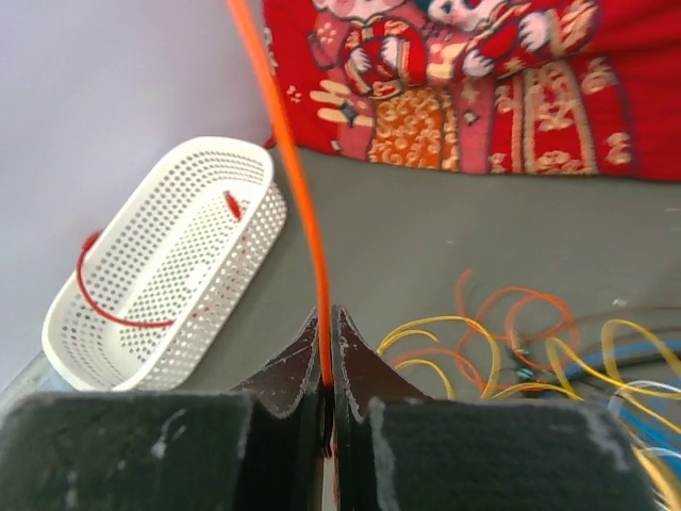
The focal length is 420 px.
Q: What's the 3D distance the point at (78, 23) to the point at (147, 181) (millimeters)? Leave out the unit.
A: 208
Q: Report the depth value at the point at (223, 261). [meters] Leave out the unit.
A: 0.471
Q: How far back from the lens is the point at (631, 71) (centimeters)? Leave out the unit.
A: 33.9
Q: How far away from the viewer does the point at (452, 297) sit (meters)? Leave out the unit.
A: 0.430
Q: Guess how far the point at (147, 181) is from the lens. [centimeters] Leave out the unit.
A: 61.4
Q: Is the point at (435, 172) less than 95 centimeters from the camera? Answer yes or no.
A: yes
